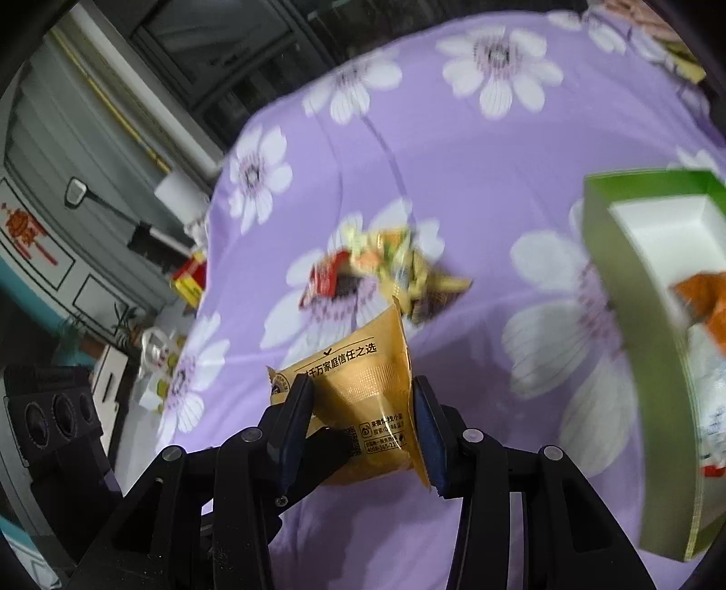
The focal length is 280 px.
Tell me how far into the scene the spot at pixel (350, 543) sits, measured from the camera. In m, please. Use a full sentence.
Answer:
The z-distance from the camera to the spot at pixel (350, 543) is 0.158 m.
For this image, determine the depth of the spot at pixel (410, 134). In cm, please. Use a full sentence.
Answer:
The spot at pixel (410, 134) sits 42.3 cm from the camera.
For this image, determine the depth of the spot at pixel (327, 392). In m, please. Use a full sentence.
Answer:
From where the picture was taken, the spot at pixel (327, 392) is about 0.116 m away.
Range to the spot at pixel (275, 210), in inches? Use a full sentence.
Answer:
The spot at pixel (275, 210) lies at roughly 21.9 in from the camera.
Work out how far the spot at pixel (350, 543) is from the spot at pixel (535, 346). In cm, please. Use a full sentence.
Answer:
The spot at pixel (350, 543) and the spot at pixel (535, 346) sit about 20.5 cm from each other.
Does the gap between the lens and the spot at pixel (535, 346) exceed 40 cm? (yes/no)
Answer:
No
